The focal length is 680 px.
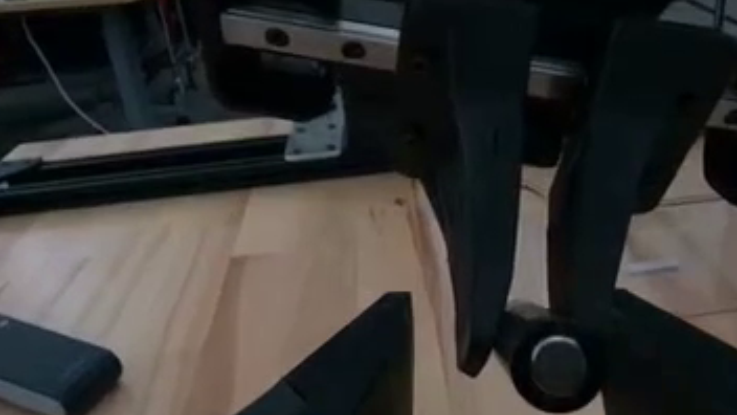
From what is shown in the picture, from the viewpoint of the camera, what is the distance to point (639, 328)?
0.09 m

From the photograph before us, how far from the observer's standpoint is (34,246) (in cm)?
55.8

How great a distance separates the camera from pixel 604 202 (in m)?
0.13

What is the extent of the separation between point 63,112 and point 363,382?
3.67 meters

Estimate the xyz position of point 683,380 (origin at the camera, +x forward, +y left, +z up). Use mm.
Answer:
(71, -34, -19)

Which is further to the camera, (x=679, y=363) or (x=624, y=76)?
(x=624, y=76)

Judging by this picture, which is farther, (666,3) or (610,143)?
(666,3)

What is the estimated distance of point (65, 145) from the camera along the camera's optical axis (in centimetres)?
73.6

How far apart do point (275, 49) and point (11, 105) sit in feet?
12.60

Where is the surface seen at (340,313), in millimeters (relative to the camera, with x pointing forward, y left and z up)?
(426, 17, -66)

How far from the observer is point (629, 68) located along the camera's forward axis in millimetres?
144

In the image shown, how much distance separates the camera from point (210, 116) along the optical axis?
10.662 ft

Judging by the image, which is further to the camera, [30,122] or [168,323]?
[30,122]

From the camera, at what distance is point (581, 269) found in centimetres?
12.6

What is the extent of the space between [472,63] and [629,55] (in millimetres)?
35

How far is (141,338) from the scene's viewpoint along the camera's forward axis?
432mm

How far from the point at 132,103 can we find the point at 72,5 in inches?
22.25
